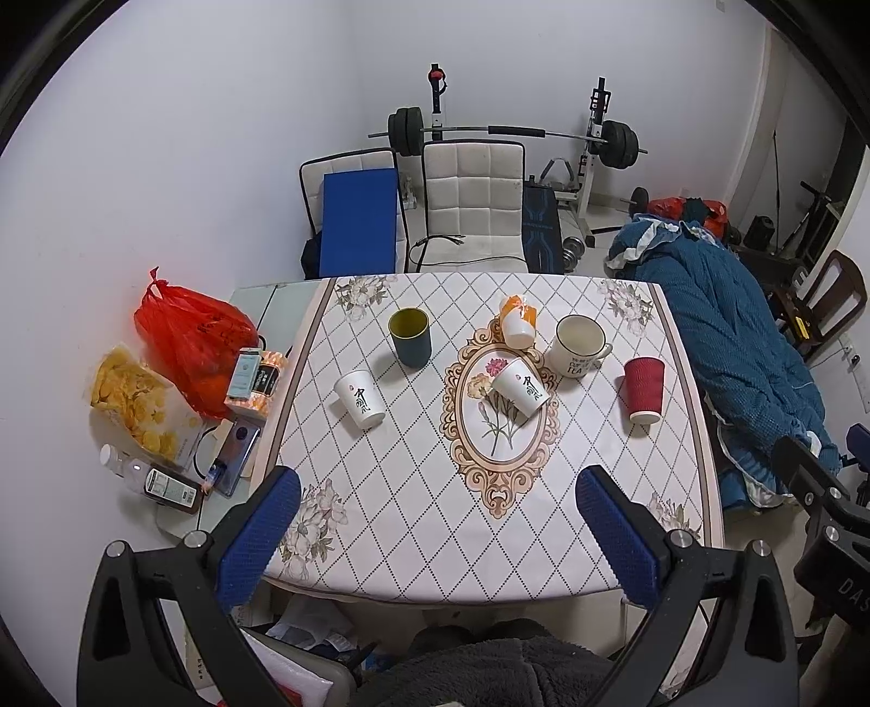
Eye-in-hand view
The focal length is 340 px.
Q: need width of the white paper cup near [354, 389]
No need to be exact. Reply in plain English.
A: To fit around the white paper cup near [354, 389], the fingers should spread 0.06 meters.
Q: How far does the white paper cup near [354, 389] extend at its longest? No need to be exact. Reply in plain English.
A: Taking its longest dimension, the white paper cup near [354, 389] measures about 0.10 meters.
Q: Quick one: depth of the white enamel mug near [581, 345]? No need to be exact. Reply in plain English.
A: The depth of the white enamel mug near [581, 345] is 0.54 meters.
